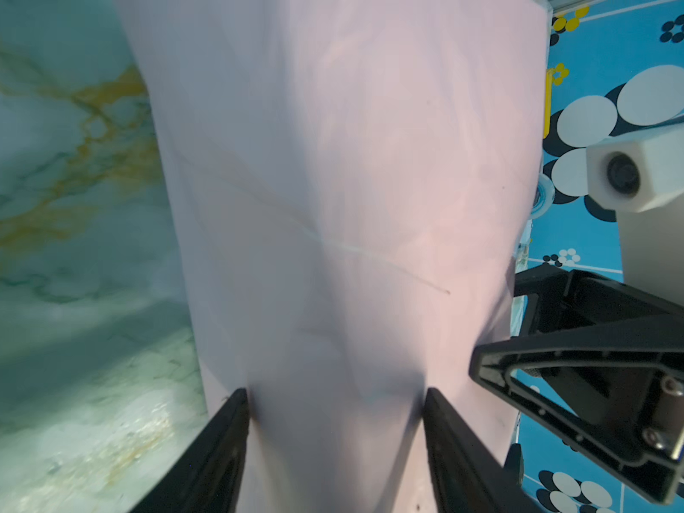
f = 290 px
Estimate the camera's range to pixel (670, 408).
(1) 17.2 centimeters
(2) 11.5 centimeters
2
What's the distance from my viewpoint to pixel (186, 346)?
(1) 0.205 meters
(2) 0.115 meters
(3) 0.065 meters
2
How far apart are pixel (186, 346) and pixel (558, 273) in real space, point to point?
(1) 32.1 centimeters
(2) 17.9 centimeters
2
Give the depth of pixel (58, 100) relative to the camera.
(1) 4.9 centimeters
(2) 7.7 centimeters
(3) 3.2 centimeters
2
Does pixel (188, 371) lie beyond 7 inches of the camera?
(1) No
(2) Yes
1
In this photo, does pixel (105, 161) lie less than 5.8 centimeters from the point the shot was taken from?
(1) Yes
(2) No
2
